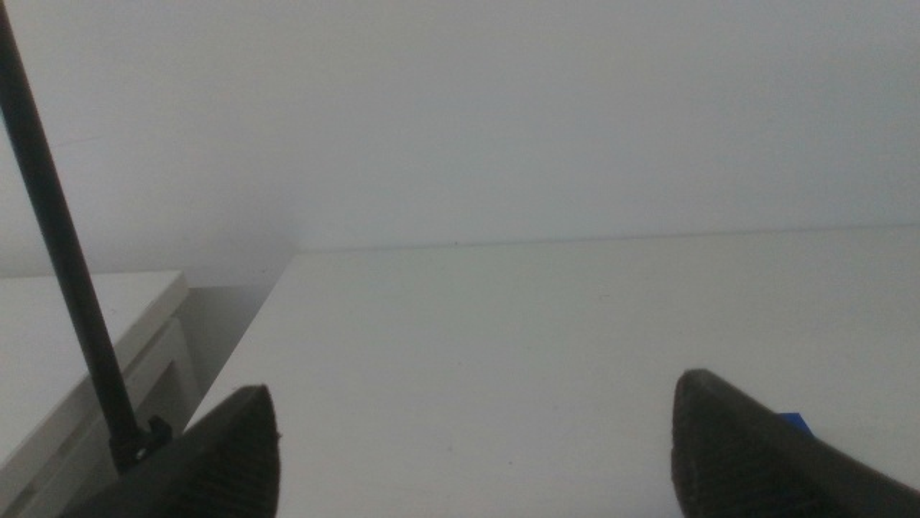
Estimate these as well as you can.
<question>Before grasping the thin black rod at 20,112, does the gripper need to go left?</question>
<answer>yes</answer>
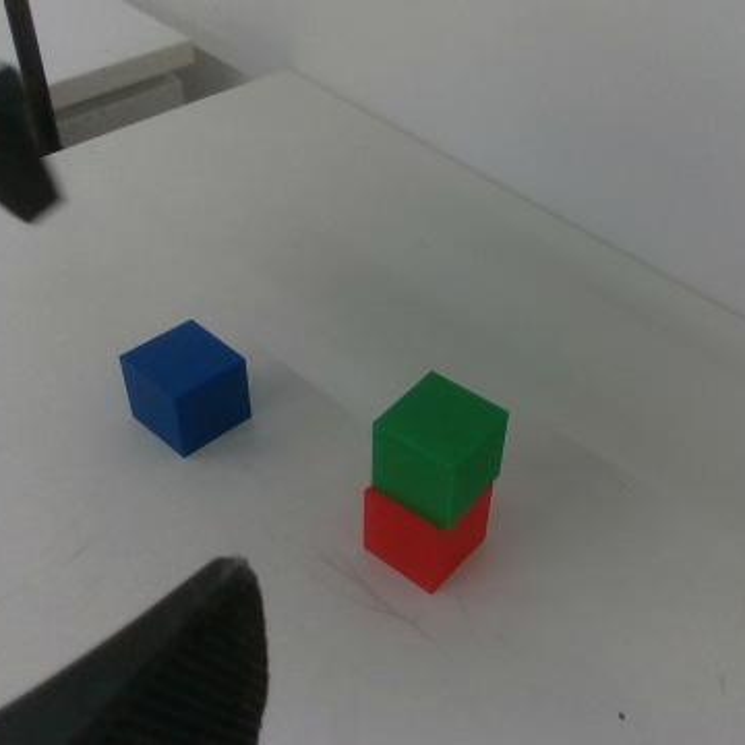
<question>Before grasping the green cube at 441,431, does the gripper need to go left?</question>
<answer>yes</answer>
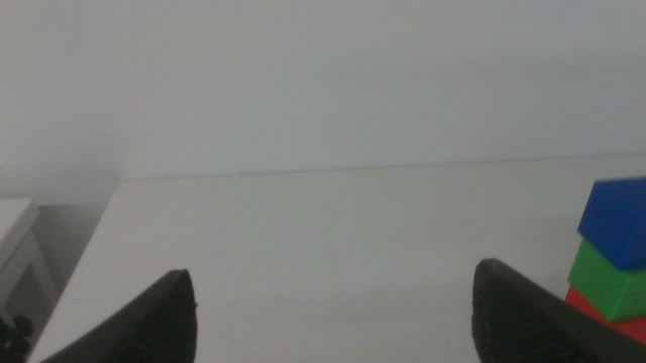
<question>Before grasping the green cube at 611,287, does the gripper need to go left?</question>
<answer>no</answer>
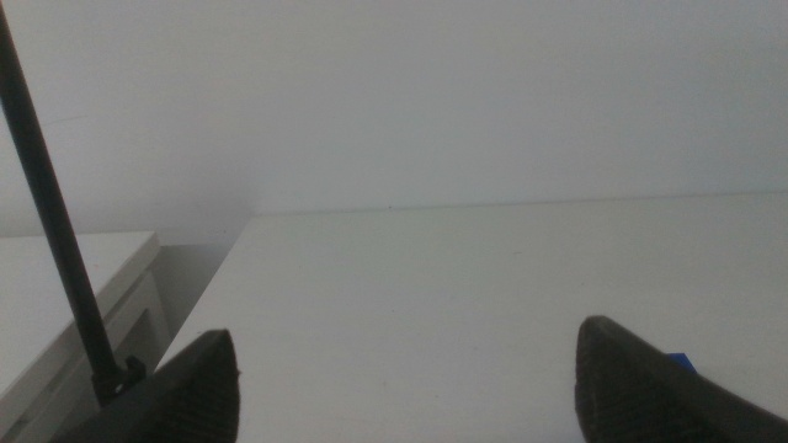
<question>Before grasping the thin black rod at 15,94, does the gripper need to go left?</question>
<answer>yes</answer>
